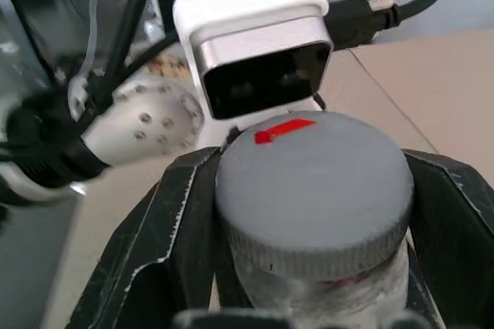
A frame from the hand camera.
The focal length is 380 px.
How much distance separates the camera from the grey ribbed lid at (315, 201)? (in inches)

Approximately 3.2 inches.

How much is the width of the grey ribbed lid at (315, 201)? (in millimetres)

43 millimetres, roughly.

